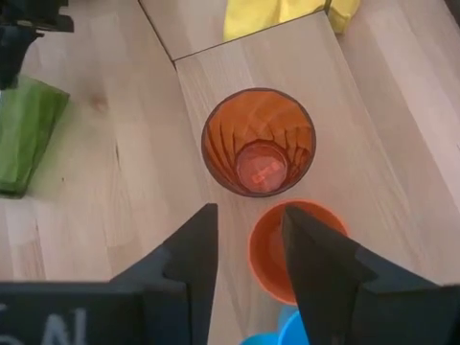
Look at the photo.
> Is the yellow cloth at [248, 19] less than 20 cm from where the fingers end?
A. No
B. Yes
A.
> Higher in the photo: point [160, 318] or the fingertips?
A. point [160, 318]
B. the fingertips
B.
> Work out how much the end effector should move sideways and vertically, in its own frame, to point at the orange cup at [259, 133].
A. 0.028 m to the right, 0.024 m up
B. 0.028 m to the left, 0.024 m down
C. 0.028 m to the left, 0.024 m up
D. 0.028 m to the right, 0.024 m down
D.
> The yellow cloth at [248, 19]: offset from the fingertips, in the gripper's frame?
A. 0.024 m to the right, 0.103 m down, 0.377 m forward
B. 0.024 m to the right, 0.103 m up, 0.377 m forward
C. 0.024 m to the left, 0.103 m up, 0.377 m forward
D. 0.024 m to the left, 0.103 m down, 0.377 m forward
B.
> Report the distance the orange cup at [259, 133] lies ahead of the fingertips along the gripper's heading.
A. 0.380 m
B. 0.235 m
B.
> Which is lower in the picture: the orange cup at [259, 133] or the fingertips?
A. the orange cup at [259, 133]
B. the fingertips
B.
